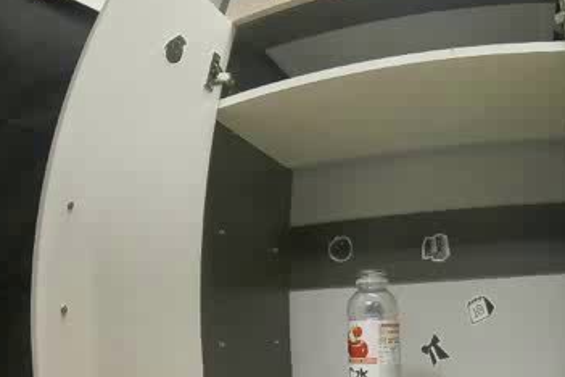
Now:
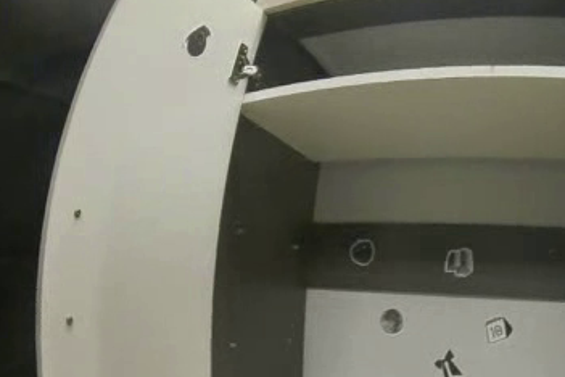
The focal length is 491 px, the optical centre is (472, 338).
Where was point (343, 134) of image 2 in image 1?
[314, 134]
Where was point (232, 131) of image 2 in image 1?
[210, 135]
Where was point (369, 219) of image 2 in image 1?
[345, 217]
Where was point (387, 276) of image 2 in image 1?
[366, 269]
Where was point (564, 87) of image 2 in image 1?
[518, 63]
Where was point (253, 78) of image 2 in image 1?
[227, 84]
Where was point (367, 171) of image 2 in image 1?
[339, 171]
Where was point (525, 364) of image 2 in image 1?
[510, 338]
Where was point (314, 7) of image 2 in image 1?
[279, 15]
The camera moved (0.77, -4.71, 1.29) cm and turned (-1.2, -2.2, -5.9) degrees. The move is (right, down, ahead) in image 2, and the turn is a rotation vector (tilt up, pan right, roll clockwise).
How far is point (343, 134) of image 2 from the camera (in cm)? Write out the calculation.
In image 1: (314, 134)
Lens distortion: too large to triangulate
Depth by eye ≈ 58.2 cm
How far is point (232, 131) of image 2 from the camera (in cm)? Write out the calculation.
In image 1: (210, 135)
Lens distortion: too large to triangulate
Depth by eye ≈ 46.5 cm
